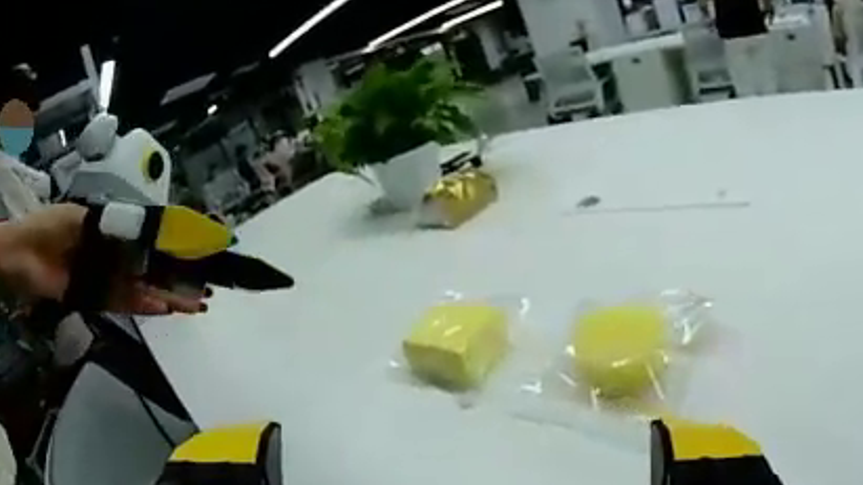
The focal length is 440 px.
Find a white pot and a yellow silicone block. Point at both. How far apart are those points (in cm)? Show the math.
White pot: at (408, 175), depth ≈ 94.7 cm
Yellow silicone block: at (454, 343), depth ≈ 39.3 cm
Difference in the image plane ≈ 25.2 cm
Depth difference = 94.7 − 39.3 = 55.4 cm
Total distance = √(difference in the image plane² + depth difference²) = √(25.2² + 55.4²) = 60.9 cm
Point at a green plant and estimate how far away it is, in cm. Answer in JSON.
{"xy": [400, 112], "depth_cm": 89.7}
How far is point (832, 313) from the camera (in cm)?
27.4
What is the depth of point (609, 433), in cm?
28.5
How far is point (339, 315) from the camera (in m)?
0.628
